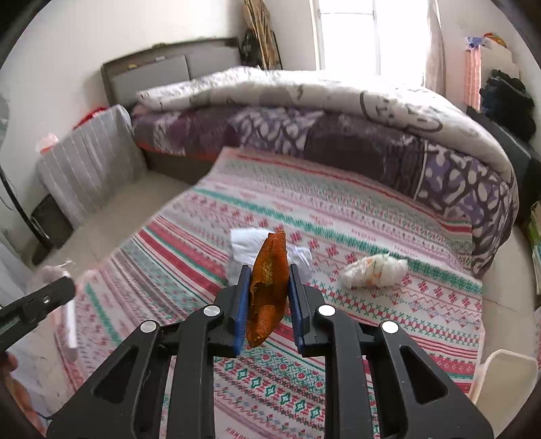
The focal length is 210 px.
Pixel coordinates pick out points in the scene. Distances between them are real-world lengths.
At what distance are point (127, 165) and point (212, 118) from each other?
81.6cm

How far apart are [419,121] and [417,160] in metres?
0.112

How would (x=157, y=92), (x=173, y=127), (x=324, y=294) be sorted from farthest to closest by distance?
(x=157, y=92), (x=173, y=127), (x=324, y=294)

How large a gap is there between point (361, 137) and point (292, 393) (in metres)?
0.459

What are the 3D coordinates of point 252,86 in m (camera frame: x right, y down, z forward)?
(-0.061, -0.456, 0.599)

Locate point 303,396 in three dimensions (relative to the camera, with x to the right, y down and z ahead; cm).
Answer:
(3.4, 18.2, 15.6)

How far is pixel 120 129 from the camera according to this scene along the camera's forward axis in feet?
3.032

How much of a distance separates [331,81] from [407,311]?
608mm

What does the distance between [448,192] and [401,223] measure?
0.486 feet

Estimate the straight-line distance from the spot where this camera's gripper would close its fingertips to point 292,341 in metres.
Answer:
0.126

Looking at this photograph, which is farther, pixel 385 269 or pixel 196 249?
pixel 196 249

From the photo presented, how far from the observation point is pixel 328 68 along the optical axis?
6.439 feet

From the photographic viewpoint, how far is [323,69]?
1992 millimetres

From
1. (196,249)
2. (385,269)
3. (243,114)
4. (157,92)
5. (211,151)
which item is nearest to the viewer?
(385,269)

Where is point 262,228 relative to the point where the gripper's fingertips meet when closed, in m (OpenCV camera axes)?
(-0.014, -0.025, 0.195)

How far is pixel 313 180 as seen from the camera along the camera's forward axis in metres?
0.412

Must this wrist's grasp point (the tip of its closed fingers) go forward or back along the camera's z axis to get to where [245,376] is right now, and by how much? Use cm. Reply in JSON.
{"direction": "forward", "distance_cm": 5.0}

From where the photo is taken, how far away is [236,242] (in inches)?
9.51

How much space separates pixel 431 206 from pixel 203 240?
449 mm

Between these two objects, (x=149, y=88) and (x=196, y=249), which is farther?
(x=149, y=88)

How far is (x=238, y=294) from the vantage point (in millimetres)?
88

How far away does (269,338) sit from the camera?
21.0cm

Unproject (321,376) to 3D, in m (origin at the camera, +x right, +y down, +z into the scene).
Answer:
(0.054, 0.165, 0.171)

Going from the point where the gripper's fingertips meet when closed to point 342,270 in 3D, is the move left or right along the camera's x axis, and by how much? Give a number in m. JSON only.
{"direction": "right", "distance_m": 0.094}

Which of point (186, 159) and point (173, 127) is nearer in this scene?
point (173, 127)

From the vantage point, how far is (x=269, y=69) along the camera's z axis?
80.57 inches

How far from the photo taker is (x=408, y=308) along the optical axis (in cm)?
20.5
